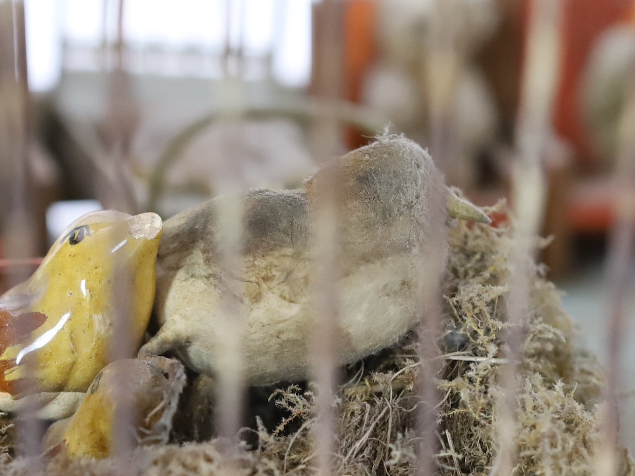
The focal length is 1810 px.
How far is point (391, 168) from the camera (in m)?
0.36
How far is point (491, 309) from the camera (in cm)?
38.9
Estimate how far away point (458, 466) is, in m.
0.36
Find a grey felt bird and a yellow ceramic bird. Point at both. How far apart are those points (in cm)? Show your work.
Grey felt bird: at (285, 263), depth ≈ 35.8 cm
Yellow ceramic bird: at (54, 315), depth ≈ 36.8 cm
Offset across the image ≈ 4.8 cm
Depth offset = 36.8 − 35.8 = 1.0 cm
Total distance = √(offset across the image² + depth offset²) = √(4.8² + 1.0²) = 4.9 cm
